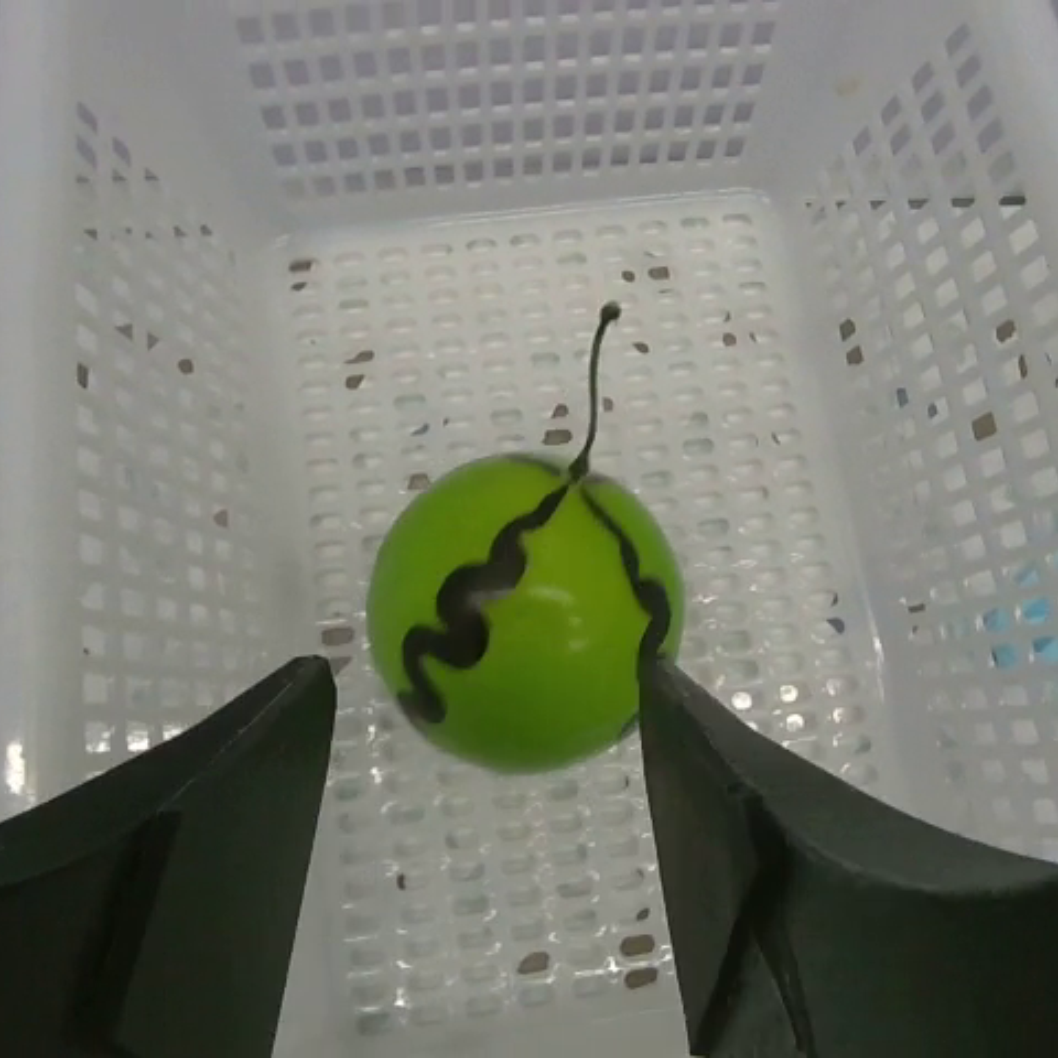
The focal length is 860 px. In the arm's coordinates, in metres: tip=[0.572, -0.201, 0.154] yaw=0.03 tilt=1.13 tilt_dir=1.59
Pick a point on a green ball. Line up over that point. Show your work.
Green ball: pixel (523, 613)
Spot straight below the gripper: (485, 699)
Error right in the image ≈ 0.008 m
Error up in the image ≈ 0.017 m
Image right, in the arm's axes = (cos(yaw), sin(yaw)) = (cos(0.03), sin(0.03)) = (1.000, 0.030)
Image up, in the arm's axes = (-sin(yaw), cos(yaw)) = (-0.030, 1.000)
Move = error right × image right + error up × image up = 0.008 × (1.000, 0.030) + 0.017 × (-0.030, 1.000) = (0.007, 0.017) m
New position = tip + move = (0.572, -0.201) + (0.007, 0.017) = (0.579, -0.184) m
Length of the move = √(0.007² + 0.017²) = 0.018 m
Lined up to begin with (within 0.02 m)? 0.018 < 0.02, so yes
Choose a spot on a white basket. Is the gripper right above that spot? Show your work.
White basket: pixel (18, 441)
Spot straight below the gripper: (485, 699)
Error right in the image ≈ -0.100 m
Error up in the image ≈ 0.052 m
Image right, in the arm's axes = (cos(yaw), sin(yaw)) = (cos(0.03), sin(0.03)) = (1.000, 0.030)
Image up, in the arm's axes = (-sin(yaw), cos(yaw)) = (-0.030, 1.000)
Move = error right × image right + error up × image up = -0.100 × (1.000, 0.030) + 0.052 × (-0.030, 1.000) = (-0.102, 0.049) m
New position = tip + move = (0.572, -0.201) + (-0.102, 0.049) = (0.470, -0.152) m
Length of the move = √((-0.102)² + 0.049²) = 0.113 m
Lined up (within 0.02 m)? 0.113 ≥ 0.02, so no
